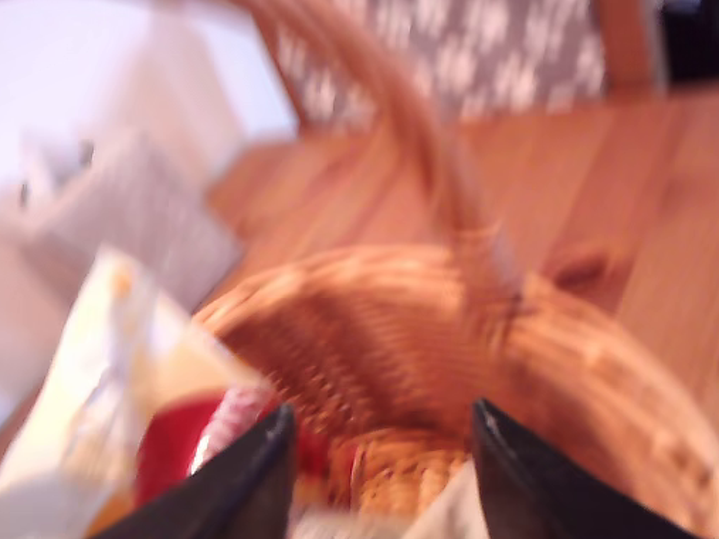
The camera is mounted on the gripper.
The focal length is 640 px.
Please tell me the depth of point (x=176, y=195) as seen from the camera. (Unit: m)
0.447 m.
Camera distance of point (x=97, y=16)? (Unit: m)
0.527 m.
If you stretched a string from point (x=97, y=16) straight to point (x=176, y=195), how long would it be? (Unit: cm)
19.3 cm.
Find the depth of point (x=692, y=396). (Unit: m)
0.257 m.
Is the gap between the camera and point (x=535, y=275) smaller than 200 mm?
No.
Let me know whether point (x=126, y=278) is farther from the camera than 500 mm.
No.
